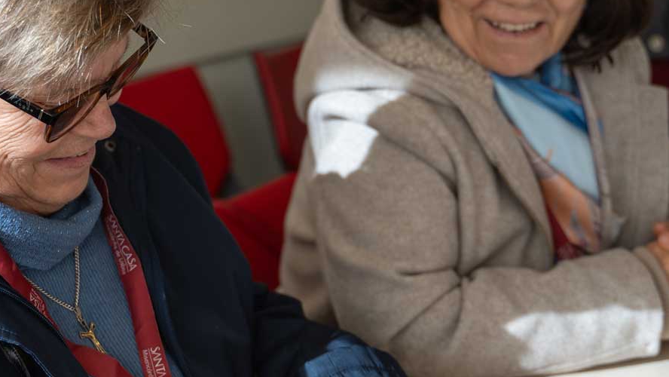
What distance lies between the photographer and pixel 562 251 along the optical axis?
1.99 meters

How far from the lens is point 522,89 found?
6.79ft

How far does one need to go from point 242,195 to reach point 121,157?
67cm

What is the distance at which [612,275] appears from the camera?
1.82 m

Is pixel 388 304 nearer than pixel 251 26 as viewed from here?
Yes

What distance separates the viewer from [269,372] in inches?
63.9

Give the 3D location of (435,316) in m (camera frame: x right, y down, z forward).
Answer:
(0.14, 0.18, 1.73)

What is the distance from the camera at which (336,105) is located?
1.88m

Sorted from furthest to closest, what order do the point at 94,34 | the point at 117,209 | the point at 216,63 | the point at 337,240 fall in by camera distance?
the point at 216,63, the point at 337,240, the point at 117,209, the point at 94,34

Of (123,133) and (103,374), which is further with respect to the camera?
(123,133)

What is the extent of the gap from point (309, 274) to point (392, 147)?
1.00 feet

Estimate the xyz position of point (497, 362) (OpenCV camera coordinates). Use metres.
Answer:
(0.23, 0.25, 1.71)

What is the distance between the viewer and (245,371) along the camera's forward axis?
5.29 feet

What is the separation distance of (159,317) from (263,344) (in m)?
0.21

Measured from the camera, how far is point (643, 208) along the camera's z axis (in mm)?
2174

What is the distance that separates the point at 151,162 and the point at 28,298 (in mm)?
360

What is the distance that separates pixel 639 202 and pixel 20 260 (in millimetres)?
1219

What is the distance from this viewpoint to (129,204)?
154cm

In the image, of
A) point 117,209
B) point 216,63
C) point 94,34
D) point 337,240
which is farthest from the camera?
point 216,63

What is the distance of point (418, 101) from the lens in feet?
6.14

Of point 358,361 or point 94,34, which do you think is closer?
point 94,34

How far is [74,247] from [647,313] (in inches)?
33.1

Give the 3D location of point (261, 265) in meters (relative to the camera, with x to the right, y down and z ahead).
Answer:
(-0.14, 0.14, 2.22)
